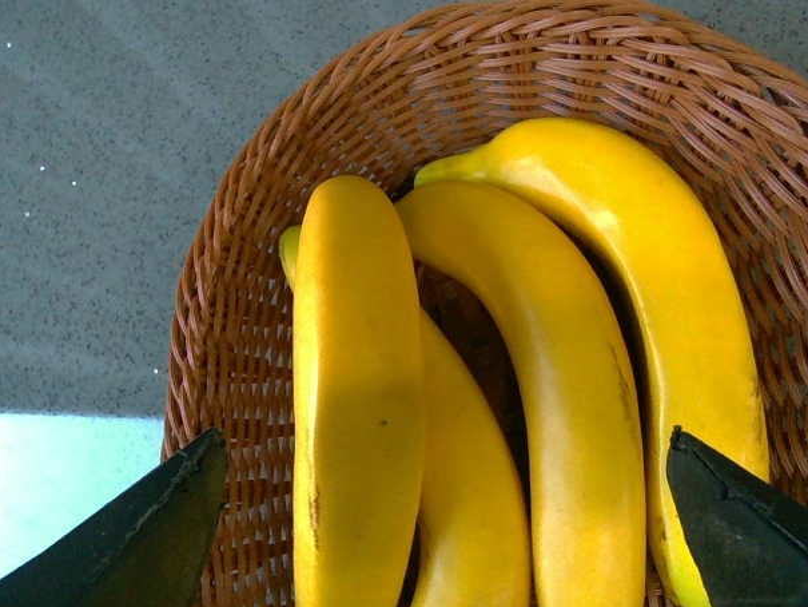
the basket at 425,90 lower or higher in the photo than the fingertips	higher
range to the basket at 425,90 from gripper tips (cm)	16.6
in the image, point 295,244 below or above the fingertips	above
